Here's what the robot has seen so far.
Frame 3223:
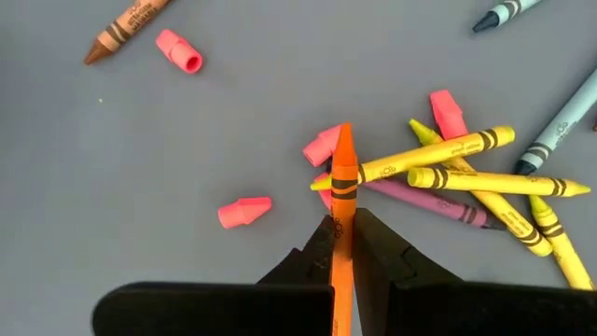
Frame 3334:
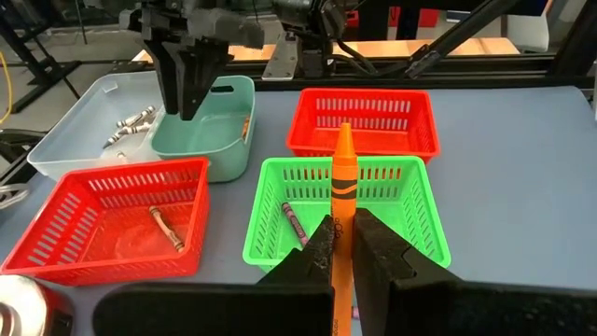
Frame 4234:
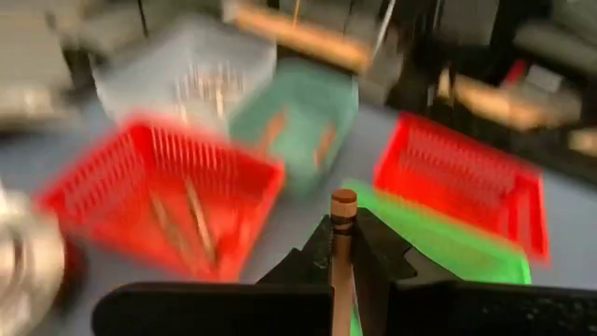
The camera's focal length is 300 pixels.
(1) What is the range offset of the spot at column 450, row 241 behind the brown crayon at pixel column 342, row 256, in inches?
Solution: 6.4
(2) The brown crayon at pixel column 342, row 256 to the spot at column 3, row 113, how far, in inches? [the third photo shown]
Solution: 14.0
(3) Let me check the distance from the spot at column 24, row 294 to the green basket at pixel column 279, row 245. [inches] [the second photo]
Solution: 8.4
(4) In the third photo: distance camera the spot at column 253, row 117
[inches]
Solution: 14.3
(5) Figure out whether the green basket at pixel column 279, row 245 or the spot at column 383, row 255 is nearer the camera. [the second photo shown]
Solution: spot at column 383, row 255
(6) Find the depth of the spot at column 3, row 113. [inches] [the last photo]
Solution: 11.0
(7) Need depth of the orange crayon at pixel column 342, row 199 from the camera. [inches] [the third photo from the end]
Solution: 3.8
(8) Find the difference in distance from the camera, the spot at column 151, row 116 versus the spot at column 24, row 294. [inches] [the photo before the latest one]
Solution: 8.1
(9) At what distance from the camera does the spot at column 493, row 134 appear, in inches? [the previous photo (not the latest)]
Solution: 14.7
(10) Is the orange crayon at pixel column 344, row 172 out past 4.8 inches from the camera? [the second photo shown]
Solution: Nope.
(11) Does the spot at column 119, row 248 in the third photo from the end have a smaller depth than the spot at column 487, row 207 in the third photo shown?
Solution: Yep.
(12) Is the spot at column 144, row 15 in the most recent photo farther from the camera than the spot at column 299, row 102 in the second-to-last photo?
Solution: Yep.
